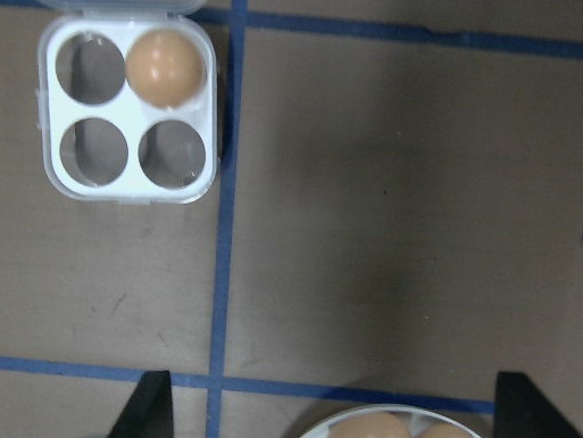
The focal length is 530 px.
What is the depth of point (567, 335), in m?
0.352
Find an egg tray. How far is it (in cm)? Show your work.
Location: (66, 116)
Edge pixels: (127, 18), (127, 201)
Apparent span = 201 − 18 = 183 px
Actual span ≈ 10.5 cm
Distance from the camera = focal length × actual span / apparent span = 530 × 10.5 / 183 = 30.4 cm
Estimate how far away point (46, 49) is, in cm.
31.3
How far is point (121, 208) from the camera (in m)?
0.345
